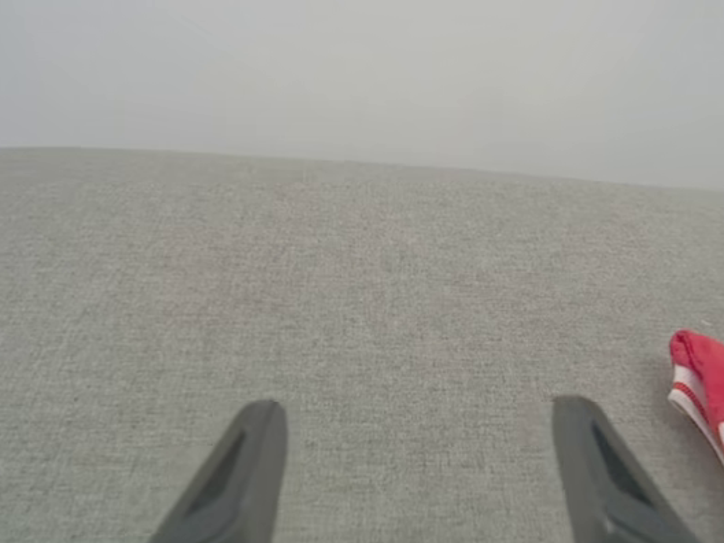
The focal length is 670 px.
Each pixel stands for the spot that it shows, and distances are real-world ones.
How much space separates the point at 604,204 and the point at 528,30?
25.6cm

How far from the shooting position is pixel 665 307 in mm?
281

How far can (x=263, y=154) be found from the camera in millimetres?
638

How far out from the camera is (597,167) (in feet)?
2.067

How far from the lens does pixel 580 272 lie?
1.001ft

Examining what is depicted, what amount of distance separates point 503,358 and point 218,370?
0.106m

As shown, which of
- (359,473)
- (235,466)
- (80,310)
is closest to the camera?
(235,466)

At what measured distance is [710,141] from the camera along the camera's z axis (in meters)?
0.615

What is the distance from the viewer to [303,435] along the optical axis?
220 mm

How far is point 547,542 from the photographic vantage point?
0.186 meters

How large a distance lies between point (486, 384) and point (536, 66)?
16.68 inches

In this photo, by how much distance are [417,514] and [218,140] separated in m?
0.497

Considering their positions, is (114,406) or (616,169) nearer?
(114,406)

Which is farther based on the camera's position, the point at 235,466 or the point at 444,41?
the point at 444,41

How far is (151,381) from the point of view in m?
0.241

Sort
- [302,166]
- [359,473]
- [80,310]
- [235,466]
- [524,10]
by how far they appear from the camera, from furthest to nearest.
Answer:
[524,10], [302,166], [80,310], [359,473], [235,466]

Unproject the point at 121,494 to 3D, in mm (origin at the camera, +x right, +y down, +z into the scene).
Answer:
(-72, 67, 202)

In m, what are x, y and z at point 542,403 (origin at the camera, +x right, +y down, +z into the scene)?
(0.064, 0.047, 0.231)

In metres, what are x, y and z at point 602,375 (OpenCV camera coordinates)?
(0.091, 0.039, 0.244)

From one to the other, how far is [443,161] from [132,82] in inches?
10.84

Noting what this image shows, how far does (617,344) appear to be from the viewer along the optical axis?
0.258 meters

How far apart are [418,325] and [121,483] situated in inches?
4.81

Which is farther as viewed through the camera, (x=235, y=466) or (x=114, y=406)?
(x=114, y=406)
